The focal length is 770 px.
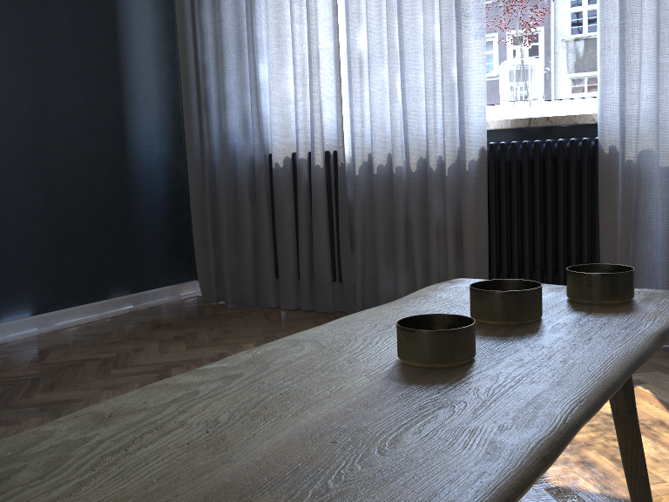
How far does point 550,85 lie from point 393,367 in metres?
2.90

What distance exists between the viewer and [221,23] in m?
3.74

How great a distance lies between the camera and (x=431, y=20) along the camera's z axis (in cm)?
306

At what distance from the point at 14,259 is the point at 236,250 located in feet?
3.38

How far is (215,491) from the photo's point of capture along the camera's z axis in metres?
0.39

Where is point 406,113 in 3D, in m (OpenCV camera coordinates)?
(0.29, -0.56, 3.16)

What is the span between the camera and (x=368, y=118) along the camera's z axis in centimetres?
332

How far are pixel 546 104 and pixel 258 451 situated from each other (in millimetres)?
3047

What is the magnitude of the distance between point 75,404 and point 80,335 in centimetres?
102

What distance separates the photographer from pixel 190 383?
0.58m

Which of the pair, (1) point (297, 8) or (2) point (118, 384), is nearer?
(2) point (118, 384)

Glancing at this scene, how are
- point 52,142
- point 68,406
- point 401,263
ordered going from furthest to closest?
point 52,142, point 401,263, point 68,406

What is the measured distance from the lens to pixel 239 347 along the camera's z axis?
2996 millimetres

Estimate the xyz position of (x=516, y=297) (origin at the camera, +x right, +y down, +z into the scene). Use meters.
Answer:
(0.17, 0.04, 0.73)

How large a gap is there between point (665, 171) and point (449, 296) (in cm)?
204

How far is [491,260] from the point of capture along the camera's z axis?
10.2 ft

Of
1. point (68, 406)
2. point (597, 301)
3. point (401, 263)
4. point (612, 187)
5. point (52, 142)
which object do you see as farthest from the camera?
point (52, 142)

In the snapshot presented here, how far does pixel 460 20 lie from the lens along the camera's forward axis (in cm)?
299

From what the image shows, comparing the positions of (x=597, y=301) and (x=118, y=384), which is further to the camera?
(x=118, y=384)

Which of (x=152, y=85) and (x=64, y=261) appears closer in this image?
(x=64, y=261)

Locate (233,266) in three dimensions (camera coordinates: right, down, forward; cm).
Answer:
(-51, 8, 389)

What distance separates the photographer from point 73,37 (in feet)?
11.7

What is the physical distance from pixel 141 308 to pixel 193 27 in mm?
1414
